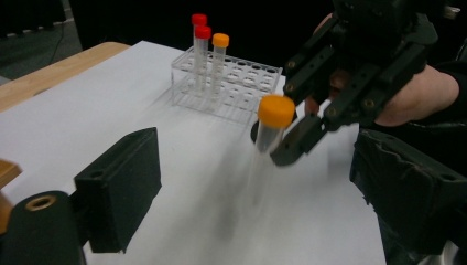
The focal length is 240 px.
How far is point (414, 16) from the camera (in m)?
0.151
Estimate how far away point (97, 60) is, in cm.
51.3
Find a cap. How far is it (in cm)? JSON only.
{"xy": [277, 109], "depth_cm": 13.6}
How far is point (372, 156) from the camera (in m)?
0.084
